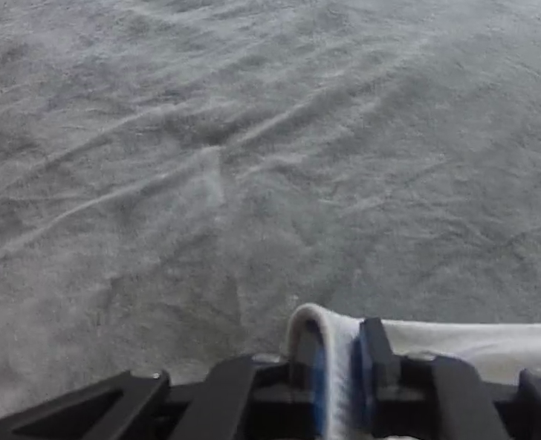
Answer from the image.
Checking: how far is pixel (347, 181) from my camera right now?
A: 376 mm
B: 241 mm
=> B
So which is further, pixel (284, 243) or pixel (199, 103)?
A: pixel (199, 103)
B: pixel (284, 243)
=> A
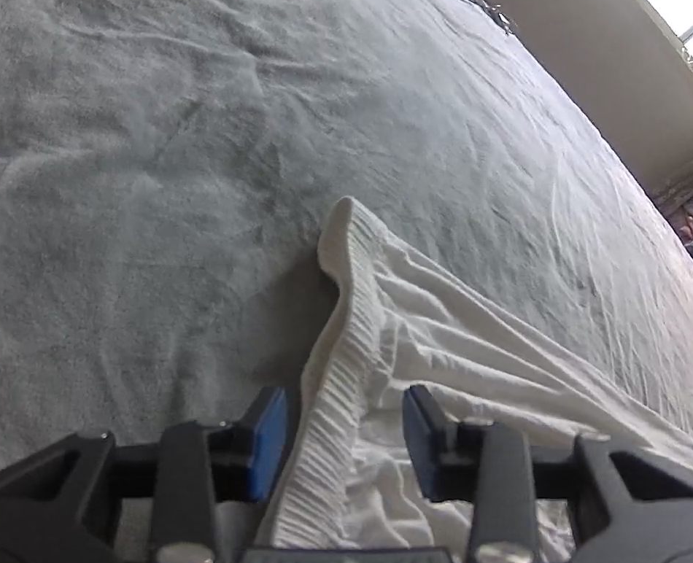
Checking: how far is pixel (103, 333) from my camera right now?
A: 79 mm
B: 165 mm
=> B
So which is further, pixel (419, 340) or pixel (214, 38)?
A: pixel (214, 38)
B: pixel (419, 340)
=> A
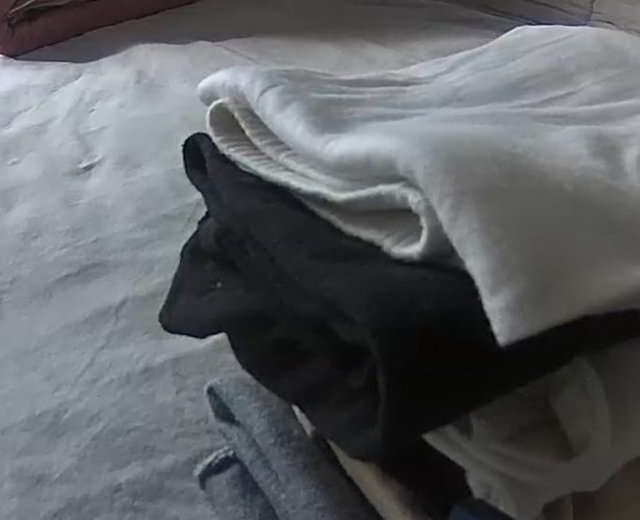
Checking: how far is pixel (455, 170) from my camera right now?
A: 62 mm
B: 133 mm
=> B
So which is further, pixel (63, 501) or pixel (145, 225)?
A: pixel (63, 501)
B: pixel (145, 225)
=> B
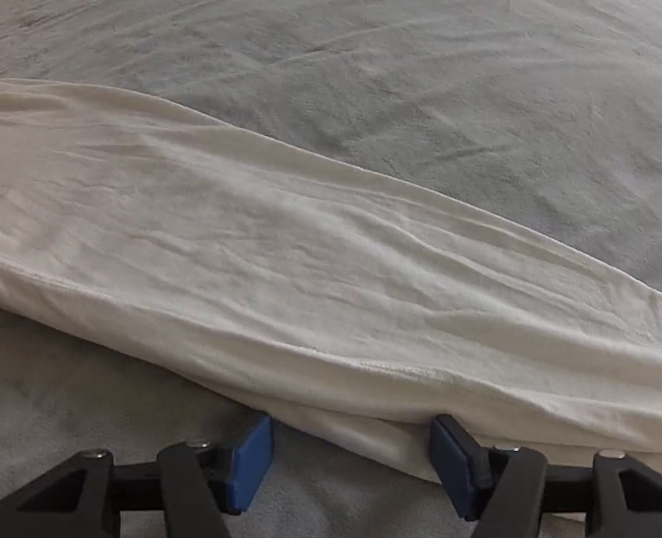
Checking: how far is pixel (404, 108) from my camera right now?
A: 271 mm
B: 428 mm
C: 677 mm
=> A
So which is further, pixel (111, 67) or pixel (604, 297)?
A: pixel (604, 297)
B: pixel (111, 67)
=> B
